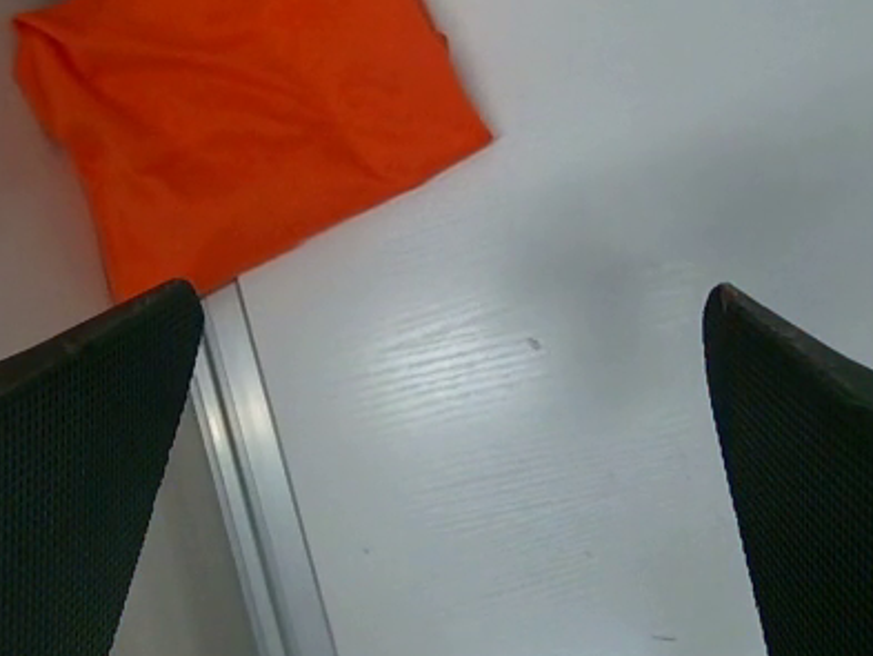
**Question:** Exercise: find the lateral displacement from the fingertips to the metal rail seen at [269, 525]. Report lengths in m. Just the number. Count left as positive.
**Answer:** 0.115

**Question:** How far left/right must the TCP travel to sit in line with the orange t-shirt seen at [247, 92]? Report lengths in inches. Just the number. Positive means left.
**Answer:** 4.9

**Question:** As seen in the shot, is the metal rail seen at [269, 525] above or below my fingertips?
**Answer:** below

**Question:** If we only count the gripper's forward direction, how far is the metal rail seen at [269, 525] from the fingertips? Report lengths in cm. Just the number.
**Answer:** 8.9

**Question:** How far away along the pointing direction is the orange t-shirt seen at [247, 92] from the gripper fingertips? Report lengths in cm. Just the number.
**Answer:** 26.9

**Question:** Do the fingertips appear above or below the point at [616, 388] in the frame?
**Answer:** above

